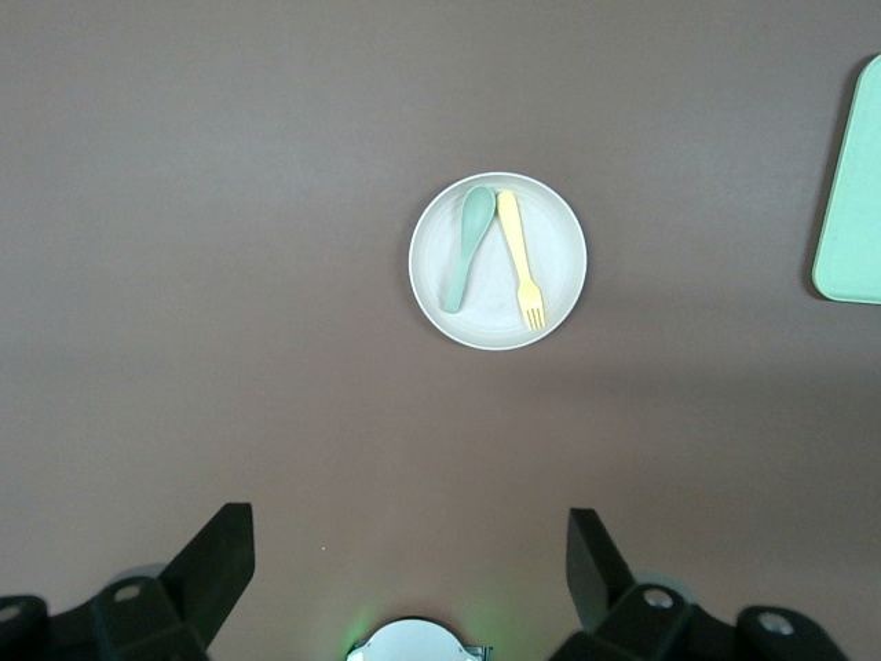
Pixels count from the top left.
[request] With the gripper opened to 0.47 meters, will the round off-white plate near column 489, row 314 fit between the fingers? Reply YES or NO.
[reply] YES
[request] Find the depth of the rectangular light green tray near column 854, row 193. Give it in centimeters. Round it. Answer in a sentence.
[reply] Looking through the camera, the rectangular light green tray near column 854, row 193 is about 59 centimeters away.
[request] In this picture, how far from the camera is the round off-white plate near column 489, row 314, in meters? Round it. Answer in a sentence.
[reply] The range from the camera to the round off-white plate near column 489, row 314 is 0.63 meters.
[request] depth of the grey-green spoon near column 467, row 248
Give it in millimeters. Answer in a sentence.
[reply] The grey-green spoon near column 467, row 248 lies at roughly 609 millimeters from the camera.
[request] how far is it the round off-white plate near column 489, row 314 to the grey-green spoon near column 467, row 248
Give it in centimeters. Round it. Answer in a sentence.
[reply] Measured in 3D, the distance from the round off-white plate near column 489, row 314 to the grey-green spoon near column 467, row 248 is 8 centimeters.
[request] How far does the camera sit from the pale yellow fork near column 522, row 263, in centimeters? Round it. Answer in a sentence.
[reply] Seen from the camera, the pale yellow fork near column 522, row 263 lies at a depth of 61 centimeters.
